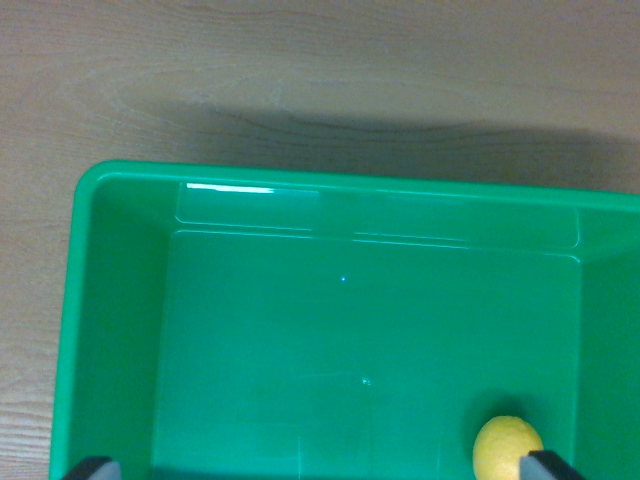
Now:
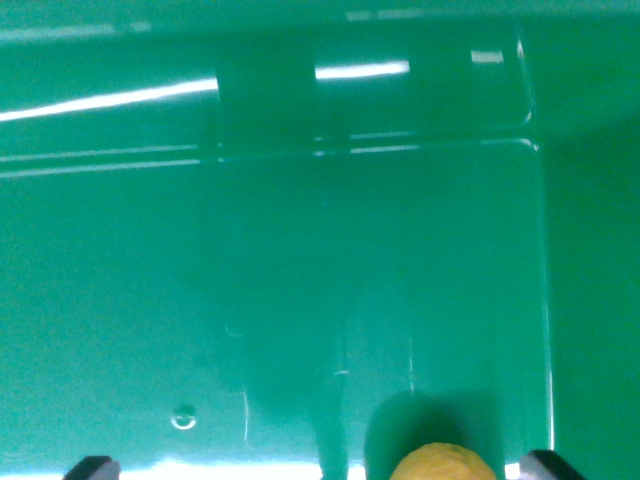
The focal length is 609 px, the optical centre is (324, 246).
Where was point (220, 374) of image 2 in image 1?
[389, 358]
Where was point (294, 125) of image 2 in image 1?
[452, 232]
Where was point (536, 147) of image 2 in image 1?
[579, 260]
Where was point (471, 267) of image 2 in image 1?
[535, 321]
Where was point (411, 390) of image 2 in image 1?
[493, 386]
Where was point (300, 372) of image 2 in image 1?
[433, 365]
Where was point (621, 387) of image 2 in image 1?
[612, 393]
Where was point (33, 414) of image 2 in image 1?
[290, 363]
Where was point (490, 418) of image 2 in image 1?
[537, 411]
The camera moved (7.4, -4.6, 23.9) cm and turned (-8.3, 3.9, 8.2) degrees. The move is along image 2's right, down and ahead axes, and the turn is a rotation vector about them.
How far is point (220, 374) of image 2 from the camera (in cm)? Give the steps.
Same point in image 1: (389, 358)
Lens distortion: small
Without the rotation = (389, 358) rotated by (8.3, -3.9, -8.2) degrees = (355, 261)
Parallax in x = 355 - 220 = 135 px
Pixels from centre = 355 - 324 = 31 px
Depth = (focal length · move right - pixels from centre · move ahead) / parallax = (609 · 7.4 - 31 · 23.9) / 135 = (4506.6 - 740.9) / 135 = 3765.7 / 135 = 27.9 cm
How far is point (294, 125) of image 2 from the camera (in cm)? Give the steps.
Same point in image 1: (452, 232)
Lens distortion: small
Without the rotation = (452, 232) rotated by (8.3, -3.9, -8.2) degrees = (401, 128)
Parallax in x = 401 - 294 = 107 px
Pixels from centre = 401 - 324 = 77 px
Depth = (focal length · move right - pixels from centre · move ahead) / parallax = (609 · 7.4 - 77 · 23.9) / 107 = (4506.6 - 1840.3) / 107 = 2666.3 / 107 = 24.9 cm
